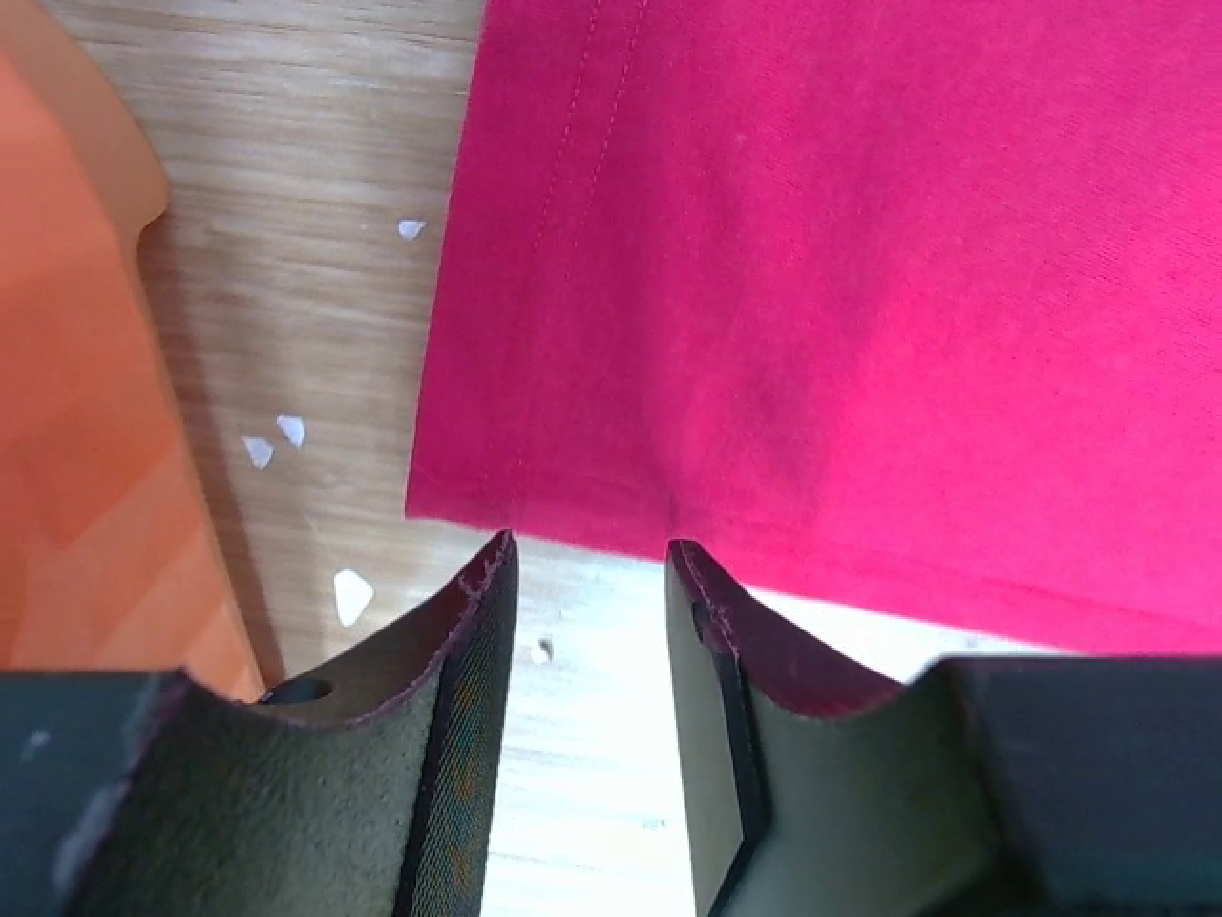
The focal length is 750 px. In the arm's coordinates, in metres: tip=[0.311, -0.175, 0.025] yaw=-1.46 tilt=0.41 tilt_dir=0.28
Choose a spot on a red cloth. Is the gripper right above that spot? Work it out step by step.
Red cloth: at (833, 291)
Spot straight below the gripper: (600, 523)
Offset right in the picture ≈ 0.041 m
Offset up in the picture ≈ 0.052 m
Picture right, in the arm's axes = (cos(yaw), sin(yaw)) = (cos(-1.46), sin(-1.46)) = (0.111, -0.994)
Picture up, in the arm's axes = (-sin(yaw), cos(yaw)) = (0.994, 0.111)
Move = offset right × picture right + offset up × picture up = 0.041 × (0.111, -0.994) + 0.052 × (0.994, 0.111) = (0.056, -0.035) m
Goal = tip + move = (0.311, -0.175) + (0.056, -0.035) = (0.367, -0.210) m
Length of the move = √(0.056² + (-0.035)²) = 0.066 m
Lined up (within 0.02 m)? 0.066 ≥ 0.02, so no
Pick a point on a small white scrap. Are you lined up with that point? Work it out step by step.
Small white scrap: at (354, 593)
Spot straight below the gripper: (600, 523)
Offset right in the picture ≈ -0.059 m
Offset up in the picture ≈ -0.024 m
Picture right, in the arm's axes = (cos(yaw), sin(yaw)) = (cos(-1.46), sin(-1.46)) = (0.111, -0.994)
Picture up, in the arm's axes = (-sin(yaw), cos(yaw)) = (0.994, 0.111)
Move = offset right × picture right + offset up × picture up = -0.059 × (0.111, -0.994) + (-0.024) × (0.994, 0.111) = (-0.030, 0.056) m
Goal = tip + move = (0.311, -0.175) + (-0.030, 0.056) = (0.281, -0.119) m
Length of the move = √((-0.030)² + 0.056²) = 0.064 m
Lined up (within 0.02 m)? 0.064 ≥ 0.02, so no
